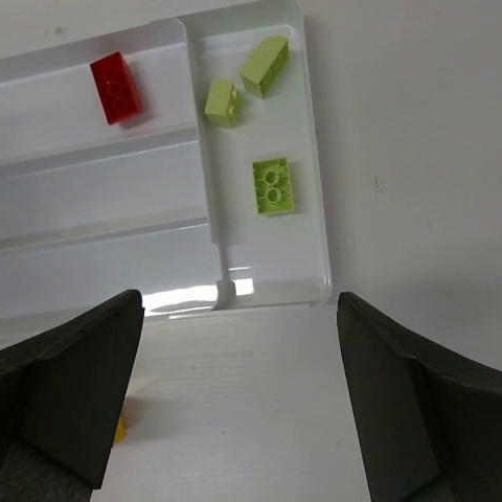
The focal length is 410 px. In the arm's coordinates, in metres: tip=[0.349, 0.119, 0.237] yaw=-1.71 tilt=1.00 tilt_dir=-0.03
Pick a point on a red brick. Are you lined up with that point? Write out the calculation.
Red brick: at (117, 89)
Going straight down, the gripper lands at: (290, 298)
Gap right in the image ~ -0.157 m
Gap up in the image ~ 0.192 m
Image right, in the arm's axes = (cos(yaw), sin(yaw)) = (cos(-1.71), sin(-1.71)) = (-0.139, -0.990)
Image up, in the arm's axes = (-sin(yaw), cos(yaw)) = (0.990, -0.139)
Move = gap right * image right + gap up * image up = -0.157 * (-0.139, -0.990) + 0.192 * (0.990, -0.139) = (0.212, 0.129) m
New position = tip + move = (0.349, 0.119) + (0.212, 0.129) = (0.561, 0.248) m
Length of the move = sqrt(0.212**2 + 0.129**2) = 0.248 m
Lined up (within 0.02 m)? 0.248 >= 0.02, so no
